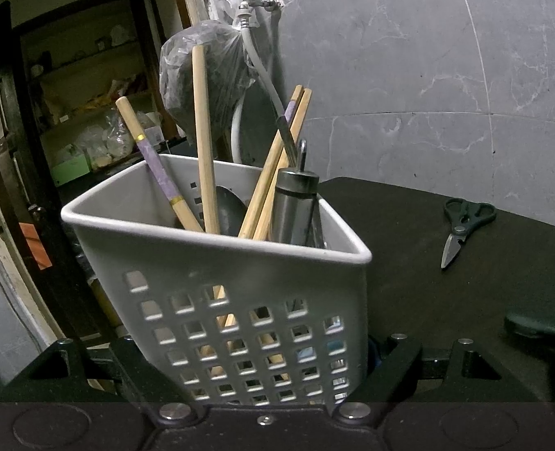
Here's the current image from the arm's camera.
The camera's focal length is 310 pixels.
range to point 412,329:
8.9 inches.
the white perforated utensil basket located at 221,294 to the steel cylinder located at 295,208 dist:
2.6 inches.
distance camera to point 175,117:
26.4 inches.
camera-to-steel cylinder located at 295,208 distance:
5.4 inches.
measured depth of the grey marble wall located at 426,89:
16.7 inches.
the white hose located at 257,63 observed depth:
25.7 inches.
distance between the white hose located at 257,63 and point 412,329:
25.7 inches.
